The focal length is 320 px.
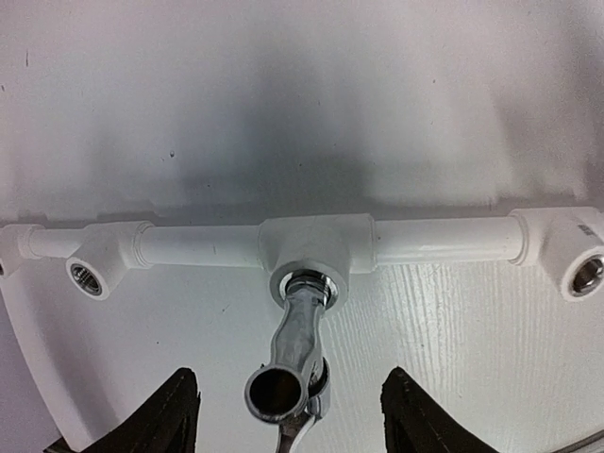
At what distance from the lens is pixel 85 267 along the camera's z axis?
0.174 metres

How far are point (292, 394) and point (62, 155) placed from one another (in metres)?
0.287

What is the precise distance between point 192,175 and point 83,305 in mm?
179

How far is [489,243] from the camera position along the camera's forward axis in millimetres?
153

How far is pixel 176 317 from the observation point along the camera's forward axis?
0.231 metres

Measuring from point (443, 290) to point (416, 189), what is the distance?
0.067 metres

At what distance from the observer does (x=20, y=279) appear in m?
0.282

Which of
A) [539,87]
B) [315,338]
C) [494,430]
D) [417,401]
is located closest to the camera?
[417,401]

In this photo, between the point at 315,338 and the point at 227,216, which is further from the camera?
the point at 227,216

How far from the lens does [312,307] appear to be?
13.4 centimetres

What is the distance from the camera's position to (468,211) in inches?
7.00

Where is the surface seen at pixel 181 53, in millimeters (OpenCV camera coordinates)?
(-82, -123, 205)

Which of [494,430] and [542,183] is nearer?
[542,183]

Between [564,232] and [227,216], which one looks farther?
[227,216]

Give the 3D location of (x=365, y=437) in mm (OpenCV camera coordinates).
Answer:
(57, 172, 211)

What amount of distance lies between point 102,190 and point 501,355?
333 millimetres

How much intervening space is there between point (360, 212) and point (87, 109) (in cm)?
24.2

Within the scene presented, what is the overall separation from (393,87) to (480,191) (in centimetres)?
8.4

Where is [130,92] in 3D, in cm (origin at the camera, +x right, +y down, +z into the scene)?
(-12.9, -10.1, 21.8)

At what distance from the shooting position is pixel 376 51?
178 millimetres

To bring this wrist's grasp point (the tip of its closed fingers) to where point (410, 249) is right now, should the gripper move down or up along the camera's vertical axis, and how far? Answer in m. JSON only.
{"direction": "up", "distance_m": 0.036}

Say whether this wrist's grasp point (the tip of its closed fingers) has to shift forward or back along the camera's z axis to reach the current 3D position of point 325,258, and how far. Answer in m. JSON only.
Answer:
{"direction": "forward", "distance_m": 0.052}

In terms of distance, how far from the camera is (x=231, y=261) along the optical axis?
0.618ft

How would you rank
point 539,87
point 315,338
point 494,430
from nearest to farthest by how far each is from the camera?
point 315,338 < point 539,87 < point 494,430

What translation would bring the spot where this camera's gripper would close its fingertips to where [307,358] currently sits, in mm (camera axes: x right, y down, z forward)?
(4, -4, 12)

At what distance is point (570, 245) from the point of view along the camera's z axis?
0.121 m

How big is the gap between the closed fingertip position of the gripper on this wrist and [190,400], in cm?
3.4
